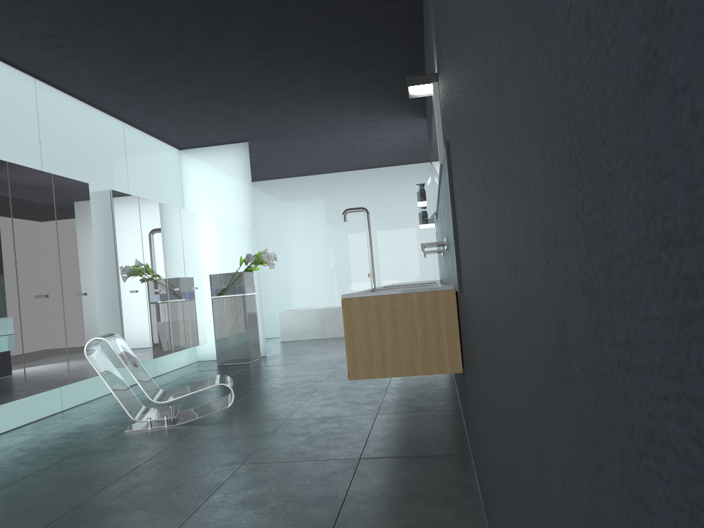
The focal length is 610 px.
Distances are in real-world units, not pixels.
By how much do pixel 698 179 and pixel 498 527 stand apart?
2.02 meters

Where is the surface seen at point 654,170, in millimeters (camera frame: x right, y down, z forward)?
(203, -71, 408)

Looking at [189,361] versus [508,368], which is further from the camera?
[189,361]

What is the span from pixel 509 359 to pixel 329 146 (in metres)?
10.7

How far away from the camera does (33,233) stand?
19.7ft

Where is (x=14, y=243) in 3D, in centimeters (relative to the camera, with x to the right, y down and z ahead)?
(-316, -32, 571)

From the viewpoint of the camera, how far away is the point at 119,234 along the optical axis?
302 inches

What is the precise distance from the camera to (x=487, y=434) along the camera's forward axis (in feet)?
7.36

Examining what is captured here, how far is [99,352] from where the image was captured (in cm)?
585

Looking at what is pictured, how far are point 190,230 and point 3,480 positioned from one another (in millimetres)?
6140

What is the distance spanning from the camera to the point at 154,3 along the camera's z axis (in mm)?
5430

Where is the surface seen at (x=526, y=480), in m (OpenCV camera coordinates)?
(0.35, 0.41, 1.24)

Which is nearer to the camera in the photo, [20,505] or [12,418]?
[20,505]

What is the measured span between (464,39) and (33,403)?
245 inches

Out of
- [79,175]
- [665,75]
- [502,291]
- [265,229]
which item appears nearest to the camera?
[665,75]

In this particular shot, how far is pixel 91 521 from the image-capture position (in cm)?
328

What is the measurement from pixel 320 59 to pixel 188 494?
524cm

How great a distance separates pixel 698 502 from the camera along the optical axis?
0.38 m

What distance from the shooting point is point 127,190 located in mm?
8808

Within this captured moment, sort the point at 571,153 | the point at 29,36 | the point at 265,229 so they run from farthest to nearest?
the point at 265,229 > the point at 29,36 > the point at 571,153

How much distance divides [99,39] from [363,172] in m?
8.66

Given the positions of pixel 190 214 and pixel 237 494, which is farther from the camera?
pixel 190 214

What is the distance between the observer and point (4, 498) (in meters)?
3.82
